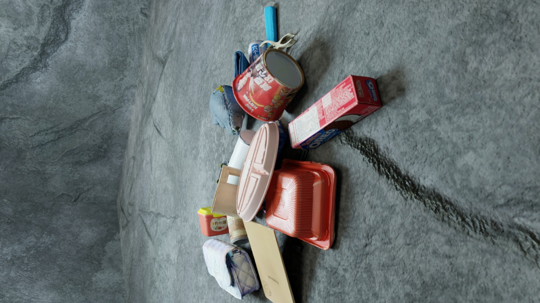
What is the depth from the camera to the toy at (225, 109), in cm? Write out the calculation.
Opposite edges: (214, 89), (238, 134)
Real size across the view ~ 14.4 cm
Size in the image = sqrt((238 - 214)**2 + (134 - 89)**2) = 51 px
Focal length ~ 390 px
Depth = focal length * real size / size in the image = 390 * 14.4 / 51 = 110.1 cm
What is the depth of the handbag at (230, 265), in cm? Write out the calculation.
Opposite edges: (212, 238), (242, 299)
Real size across the view ~ 17.7 cm
Size in the image = sqrt((242 - 212)**2 + (299 - 238)**2) = 68 px
Depth = focal length * real size / size in the image = 390 * 17.7 / 68 = 101.5 cm
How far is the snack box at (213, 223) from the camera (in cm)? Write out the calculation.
Opposite edges: (209, 206), (214, 235)
Real size across the view ~ 8.9 cm
Size in the image = sqrt((214 - 209)**2 + (235 - 206)**2) = 29 px
Depth = focal length * real size / size in the image = 390 * 8.9 / 29 = 119.7 cm
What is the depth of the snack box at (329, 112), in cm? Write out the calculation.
Opposite edges: (289, 138), (377, 84)
Real size across the view ~ 18.8 cm
Size in the image = sqrt((377 - 289)**2 + (138 - 84)**2) = 103 px
Depth = focal length * real size / size in the image = 390 * 18.8 / 103 = 71.2 cm
